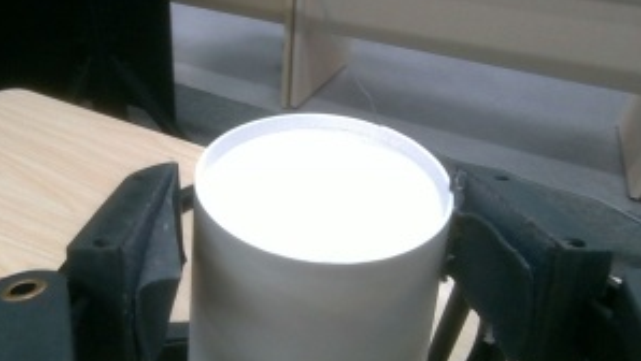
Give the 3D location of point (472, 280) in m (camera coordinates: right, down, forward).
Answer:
(0.028, 0.018, 0.090)

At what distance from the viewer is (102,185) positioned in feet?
1.071

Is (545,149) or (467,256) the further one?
(545,149)

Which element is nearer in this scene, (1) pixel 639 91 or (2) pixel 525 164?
(1) pixel 639 91

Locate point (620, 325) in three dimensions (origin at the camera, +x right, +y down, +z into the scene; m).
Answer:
(0.040, 0.019, 0.067)

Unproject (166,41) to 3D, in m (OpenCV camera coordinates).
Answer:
(-0.419, -0.379, 1.225)

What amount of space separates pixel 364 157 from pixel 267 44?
225.1cm

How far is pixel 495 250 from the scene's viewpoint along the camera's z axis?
0.083m

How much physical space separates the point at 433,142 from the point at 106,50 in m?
1.047

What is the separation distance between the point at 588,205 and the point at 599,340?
1.472m

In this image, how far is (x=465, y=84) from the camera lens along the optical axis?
1958mm

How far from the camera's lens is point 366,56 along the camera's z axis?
2128 millimetres

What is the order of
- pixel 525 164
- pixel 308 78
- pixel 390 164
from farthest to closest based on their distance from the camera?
pixel 308 78 → pixel 525 164 → pixel 390 164

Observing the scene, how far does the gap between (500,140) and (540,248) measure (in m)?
1.635

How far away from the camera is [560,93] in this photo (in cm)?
194.6

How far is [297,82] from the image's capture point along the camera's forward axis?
1709mm

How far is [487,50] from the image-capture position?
1366 millimetres

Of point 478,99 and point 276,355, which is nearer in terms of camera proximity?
point 276,355

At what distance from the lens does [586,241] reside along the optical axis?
7.3 cm

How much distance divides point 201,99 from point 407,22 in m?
0.786

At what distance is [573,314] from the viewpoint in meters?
0.074

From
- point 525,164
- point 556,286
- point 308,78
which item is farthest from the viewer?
point 308,78

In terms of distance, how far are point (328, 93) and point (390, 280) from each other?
1776 millimetres
